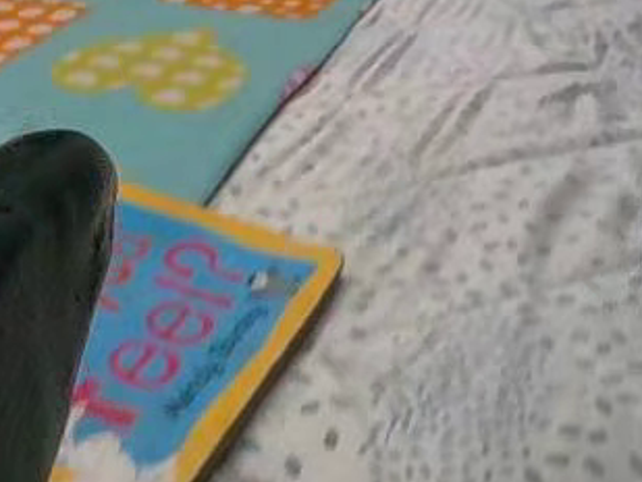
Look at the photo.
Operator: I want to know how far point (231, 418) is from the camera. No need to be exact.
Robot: about 30 cm
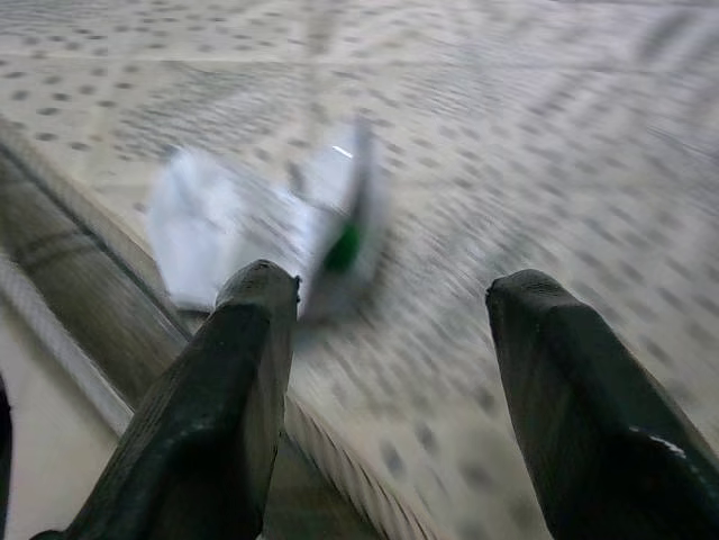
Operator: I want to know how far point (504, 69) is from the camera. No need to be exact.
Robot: about 27 cm
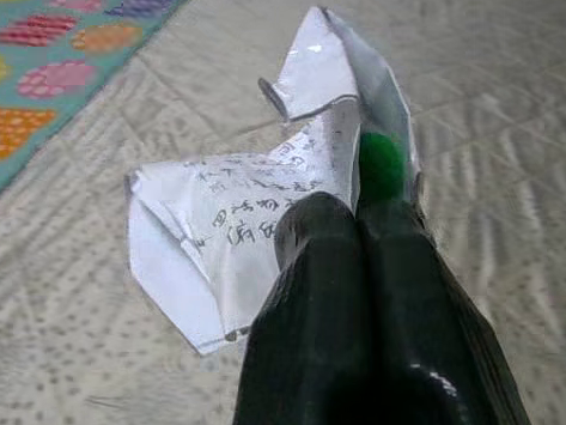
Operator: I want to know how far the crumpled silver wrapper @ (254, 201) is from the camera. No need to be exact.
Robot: about 13 cm
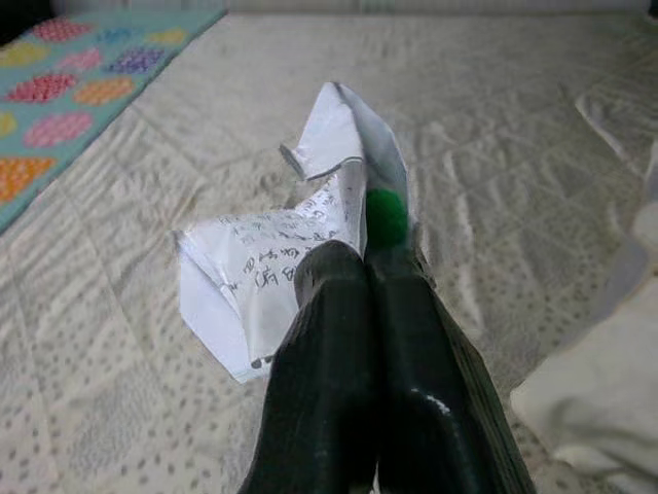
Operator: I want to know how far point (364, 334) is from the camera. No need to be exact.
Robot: about 7 cm
